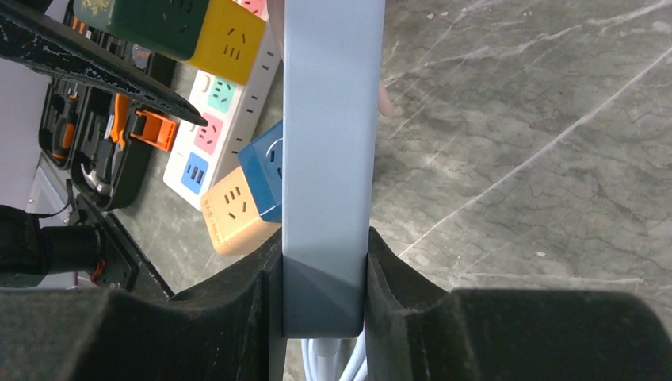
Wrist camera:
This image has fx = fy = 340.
Estimate how far from the lens pixel [217, 240] is. No need to be exact.
=> ~27cm
From this vantage point, how far off is pixel [600, 107]? No need to be exact.
=> ~19cm
what depth is pixel [539, 151] at
No need to be exact.
=> ~21cm
What distance is pixel [634, 33] from the camera at? No need to be exact.
=> ~19cm
What's the distance from my viewpoint to pixel [59, 182]? No need to be exact.
=> ~59cm
Find the depth of pixel [273, 72]. No need to be exact.
=> ~33cm
Quick one: depth of pixel [336, 222]? No need to be exact.
=> ~10cm
distance from pixel [59, 182] to pixel [600, 107]? No need to be exact.
=> ~75cm
